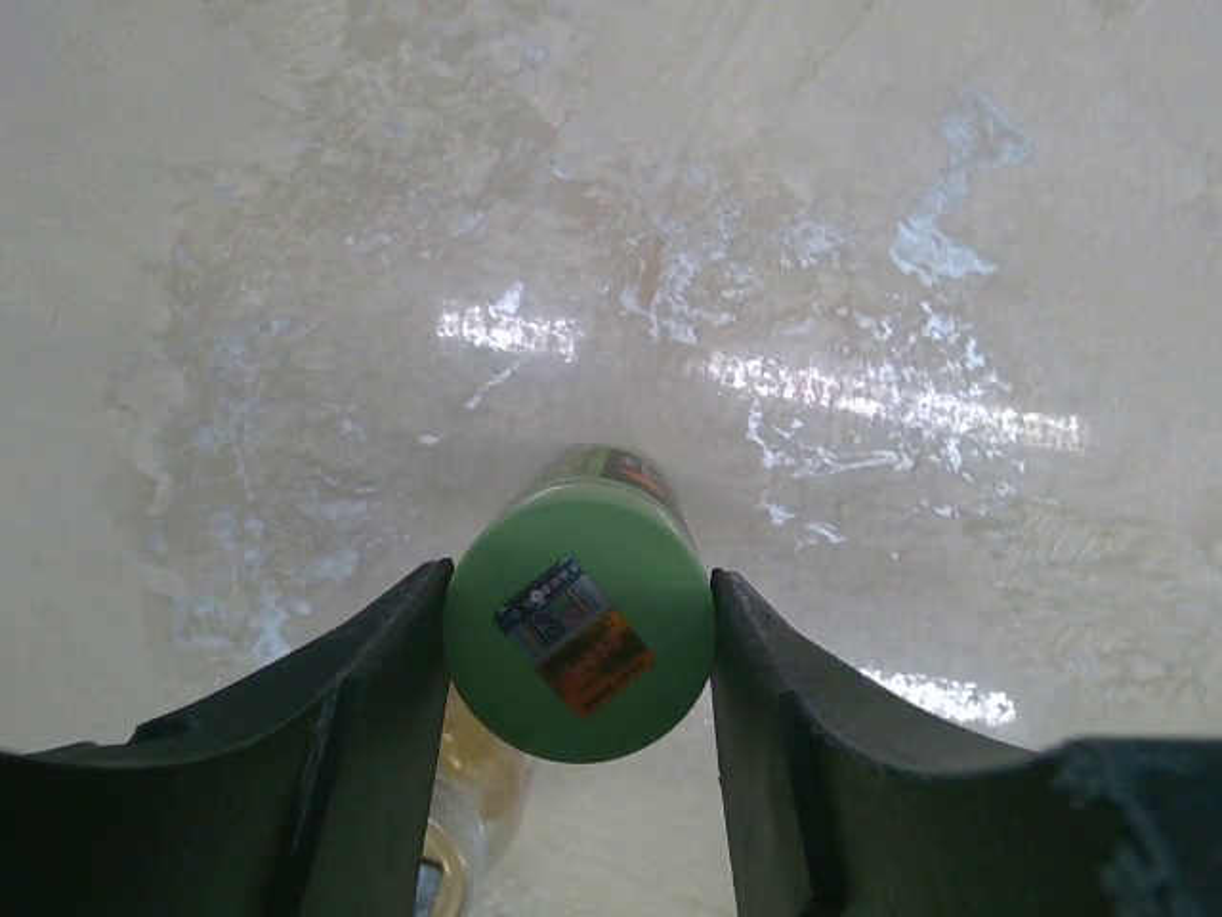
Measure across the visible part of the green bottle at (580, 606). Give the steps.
Physical size ≈ 4.8 cm
Endpoints: (496, 522), (686, 712)
Size in the image = √((686 − 496)² + (712 − 522)²) = 269 px
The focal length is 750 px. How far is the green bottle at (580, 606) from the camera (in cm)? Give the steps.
Depth = focal length × physical size ÷ size in the image = 750 × 4.8 ÷ 269 = 13.4 cm
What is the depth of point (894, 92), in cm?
22.7
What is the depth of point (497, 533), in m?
0.129
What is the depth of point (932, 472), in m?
0.238
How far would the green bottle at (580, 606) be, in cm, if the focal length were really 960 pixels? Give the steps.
Depth = focal length × physical size ÷ size in the image = 960 × 4.8 ÷ 269 = 17.1 cm
